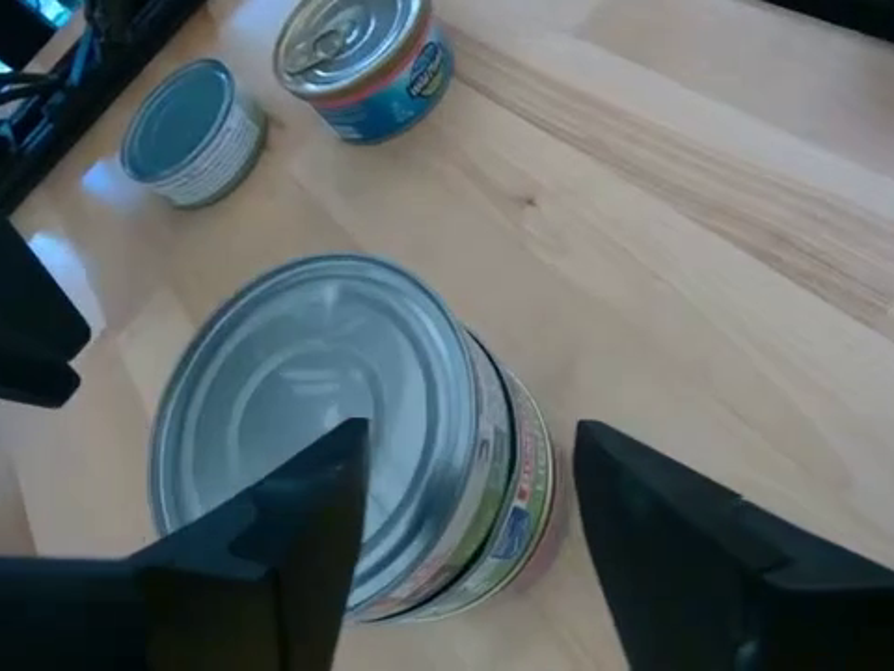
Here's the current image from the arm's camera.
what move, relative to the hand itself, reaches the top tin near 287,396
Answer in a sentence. My fingers reach the top tin near 287,396 once I move 3.8 cm to the left, 0.1 cm up and 2.0 cm forward.
